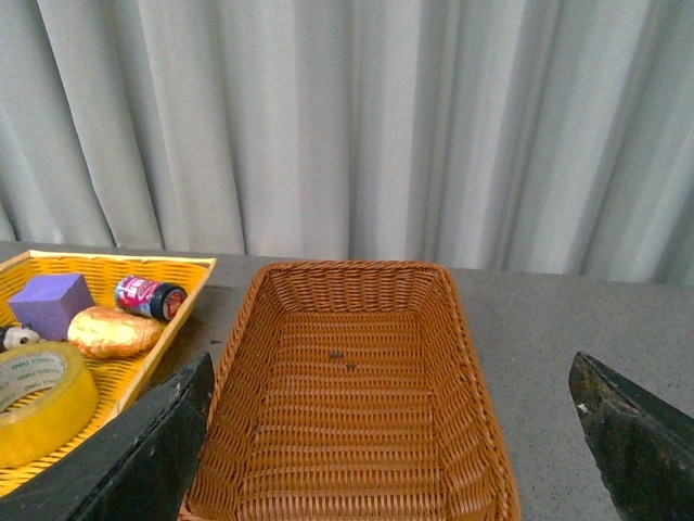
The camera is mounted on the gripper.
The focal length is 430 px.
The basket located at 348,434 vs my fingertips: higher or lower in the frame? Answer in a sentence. In the frame, the basket located at 348,434 appears lower than the fingertips.
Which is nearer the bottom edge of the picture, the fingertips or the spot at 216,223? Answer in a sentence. The fingertips are nearer the bottom of the picture than the spot at 216,223.
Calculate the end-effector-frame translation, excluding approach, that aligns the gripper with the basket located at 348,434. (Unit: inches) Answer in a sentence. Move the gripper 0.3 inches left and 10.6 inches down.
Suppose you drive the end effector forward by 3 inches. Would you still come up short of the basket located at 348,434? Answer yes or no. Yes.
